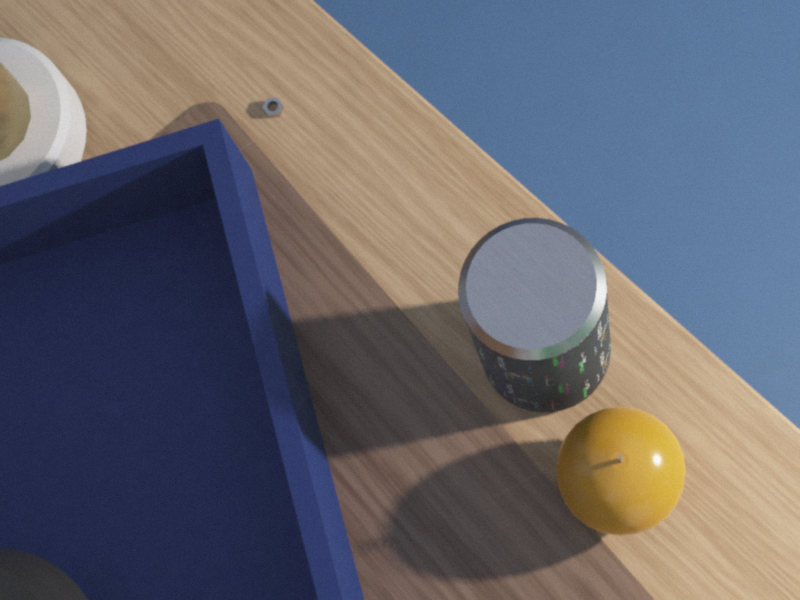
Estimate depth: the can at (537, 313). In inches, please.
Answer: 29.2
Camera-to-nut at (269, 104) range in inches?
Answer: 36.1
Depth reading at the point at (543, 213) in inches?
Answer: 34.7
